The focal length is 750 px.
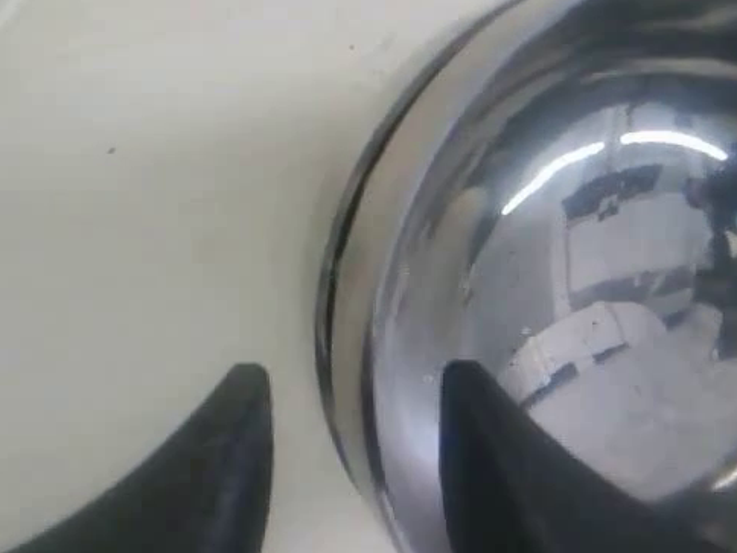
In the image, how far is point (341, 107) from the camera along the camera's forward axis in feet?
0.674

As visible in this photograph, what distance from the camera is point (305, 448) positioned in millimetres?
218

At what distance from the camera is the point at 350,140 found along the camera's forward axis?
0.207 meters

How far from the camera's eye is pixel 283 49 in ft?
0.653

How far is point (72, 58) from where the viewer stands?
18.7cm

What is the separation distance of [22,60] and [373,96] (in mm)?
89

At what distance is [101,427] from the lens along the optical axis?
0.665ft

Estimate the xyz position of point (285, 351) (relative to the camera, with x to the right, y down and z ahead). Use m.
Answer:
(-0.024, 0.021, 0.212)

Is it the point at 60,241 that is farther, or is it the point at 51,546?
the point at 60,241

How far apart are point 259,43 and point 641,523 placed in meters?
0.157

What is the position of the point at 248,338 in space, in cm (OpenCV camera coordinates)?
(-3.3, 1.7, 20.9)

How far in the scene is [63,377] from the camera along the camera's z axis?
19.8 centimetres

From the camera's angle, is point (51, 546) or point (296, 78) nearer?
point (51, 546)

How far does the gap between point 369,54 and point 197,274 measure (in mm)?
76

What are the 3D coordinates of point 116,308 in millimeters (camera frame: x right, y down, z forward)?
(-67, 8, 199)

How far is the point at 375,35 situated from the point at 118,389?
0.388 ft

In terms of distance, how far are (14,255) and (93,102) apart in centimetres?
4.4

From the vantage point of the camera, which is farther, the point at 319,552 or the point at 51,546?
the point at 319,552

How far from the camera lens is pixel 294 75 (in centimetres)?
20.1

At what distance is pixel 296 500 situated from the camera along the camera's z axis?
220 mm

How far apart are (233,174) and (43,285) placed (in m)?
0.057
